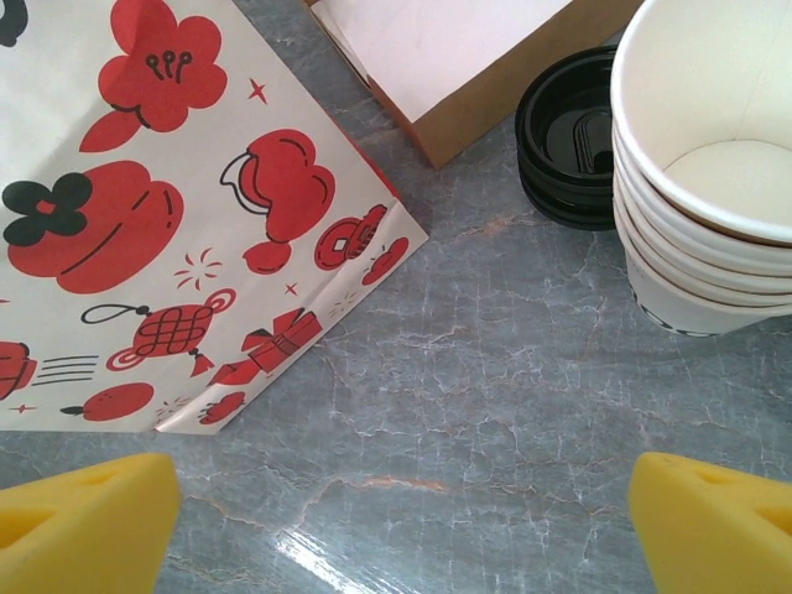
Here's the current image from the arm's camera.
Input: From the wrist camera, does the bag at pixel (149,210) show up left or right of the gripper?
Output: Left
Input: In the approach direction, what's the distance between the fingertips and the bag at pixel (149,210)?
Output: Around 11.0 cm
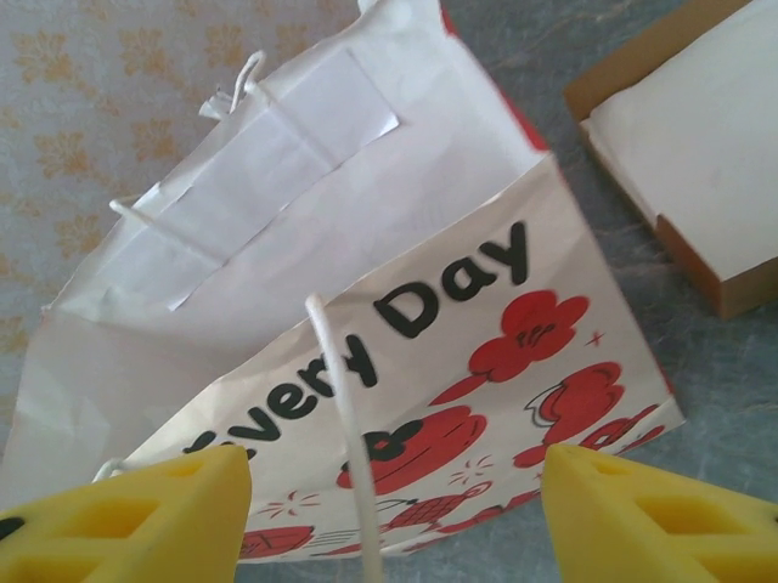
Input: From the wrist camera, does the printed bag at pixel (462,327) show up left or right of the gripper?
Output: Right
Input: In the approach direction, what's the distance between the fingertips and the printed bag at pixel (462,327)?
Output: Around 4.3 cm
